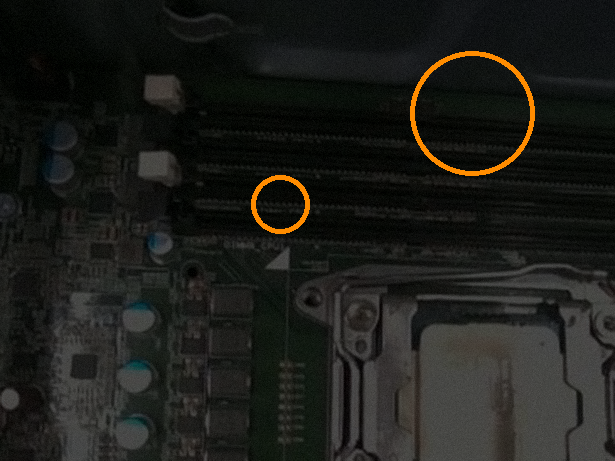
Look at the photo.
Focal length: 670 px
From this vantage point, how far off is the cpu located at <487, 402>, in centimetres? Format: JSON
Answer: {"result_cm": 17.2}
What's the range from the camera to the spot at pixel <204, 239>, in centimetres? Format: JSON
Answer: {"result_cm": 18.4}
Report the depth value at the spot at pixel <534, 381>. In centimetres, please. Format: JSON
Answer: {"result_cm": 17.4}
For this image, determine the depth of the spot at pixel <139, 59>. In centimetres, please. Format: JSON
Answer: {"result_cm": 19.3}
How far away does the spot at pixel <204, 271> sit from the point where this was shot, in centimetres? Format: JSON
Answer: {"result_cm": 18.2}
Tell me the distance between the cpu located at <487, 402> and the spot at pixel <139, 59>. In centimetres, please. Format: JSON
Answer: {"result_cm": 13.5}
